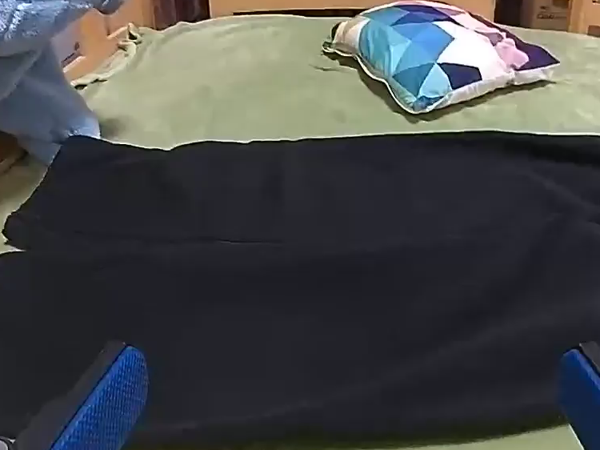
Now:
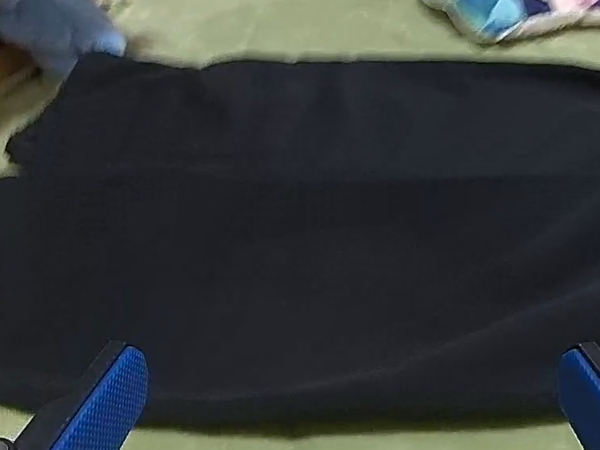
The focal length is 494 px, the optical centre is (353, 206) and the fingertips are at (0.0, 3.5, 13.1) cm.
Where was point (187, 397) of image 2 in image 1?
[169, 425]
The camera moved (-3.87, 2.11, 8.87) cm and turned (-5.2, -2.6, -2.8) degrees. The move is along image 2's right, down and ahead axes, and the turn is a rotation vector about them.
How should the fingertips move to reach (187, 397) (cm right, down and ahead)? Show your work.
Same point in image 1: (169, 425)
Lens distortion: too large to triangulate
Estimated depth ≈ 23.3 cm
Right of the camera ≈ -8.6 cm
Down from the camera ≈ 9.9 cm
Offset = (right, down, depth) − fingertips = (-8.6, 9.9, 23.3) − (0.0, 3.5, 13.1) = (-8.6, 6.4, 10.2) cm
Between the fingers? no
